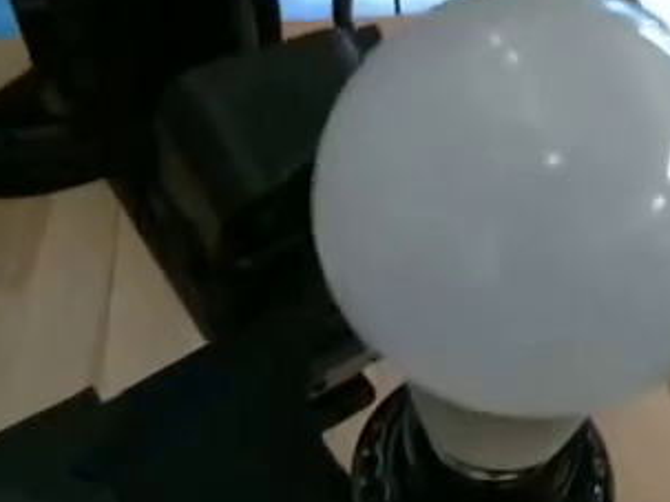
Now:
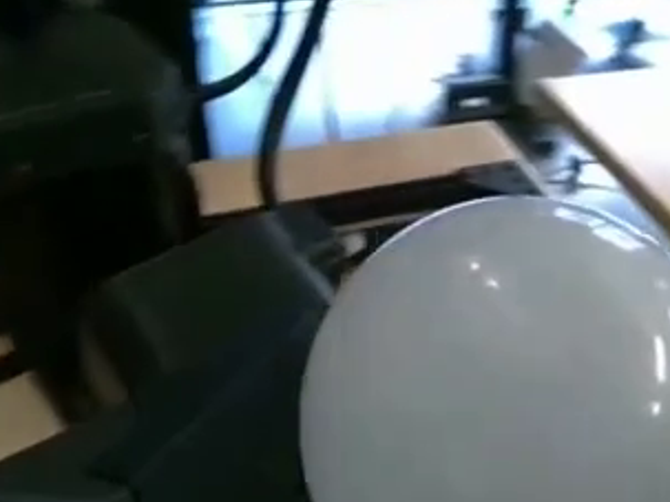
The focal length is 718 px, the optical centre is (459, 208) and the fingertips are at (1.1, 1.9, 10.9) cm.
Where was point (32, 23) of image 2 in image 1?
out of view
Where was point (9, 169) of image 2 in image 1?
out of view
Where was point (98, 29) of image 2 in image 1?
out of view
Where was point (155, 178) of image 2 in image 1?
out of view
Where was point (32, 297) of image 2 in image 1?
[115, 101]
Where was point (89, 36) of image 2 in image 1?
out of view
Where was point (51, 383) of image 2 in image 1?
[129, 192]
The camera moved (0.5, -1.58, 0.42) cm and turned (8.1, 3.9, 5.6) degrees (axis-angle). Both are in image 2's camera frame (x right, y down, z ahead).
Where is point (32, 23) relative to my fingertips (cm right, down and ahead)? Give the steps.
Match in image 1: out of view, so can't triangulate
Depth by eye ≈ 18.7 cm
Right of the camera ≈ -11.3 cm
Down from the camera ≈ -4.9 cm
From the fingertips = (right, down, depth) − fingertips = (-11.3, -4.9, 18.7) − (1.1, 1.9, 10.9) = (-12.4, -6.8, 7.8) cm
Between the fingers? no
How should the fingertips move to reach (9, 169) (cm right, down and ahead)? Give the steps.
Match in image 1: out of view, so can't triangulate
Depth by eye ≈ 16.3 cm
Right of the camera = (x − centre x) × depth ÷ focal length = (9 − 459) × 16.3 ÷ 718 = -10.2 cm
Down from the camera = (y − centre y) × depth ÷ focal length = (169 − 208) × 16.3 ÷ 718 = -0.9 cm
From the fingertips = (right, down, depth) − fingertips = (-10.2, -0.9, 16.3) − (1.1, 1.9, 10.9) = (-11.3, -2.8, 5.4) cm
Between the fingers? no
